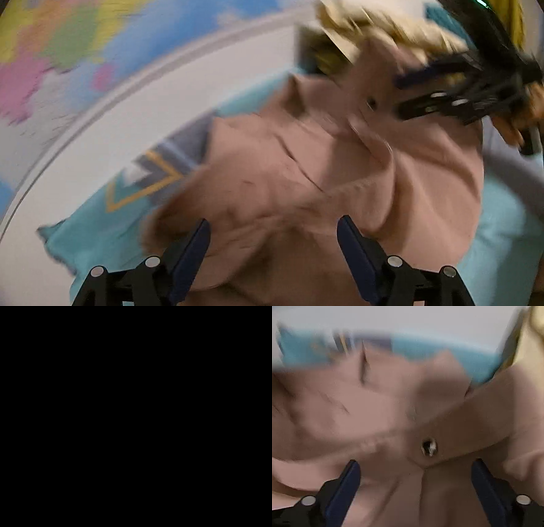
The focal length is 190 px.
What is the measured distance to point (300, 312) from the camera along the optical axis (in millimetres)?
365

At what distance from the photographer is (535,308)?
11.9 centimetres

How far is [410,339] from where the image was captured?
284 millimetres

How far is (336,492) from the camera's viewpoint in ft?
0.262

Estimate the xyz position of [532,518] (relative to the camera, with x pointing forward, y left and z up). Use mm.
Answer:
(55, -48, -40)

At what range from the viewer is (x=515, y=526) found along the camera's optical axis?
0.185 ft

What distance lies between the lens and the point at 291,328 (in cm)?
43.3

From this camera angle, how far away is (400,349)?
0.303 m

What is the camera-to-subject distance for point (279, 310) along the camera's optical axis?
39.0 centimetres

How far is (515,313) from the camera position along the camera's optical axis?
21.2 centimetres
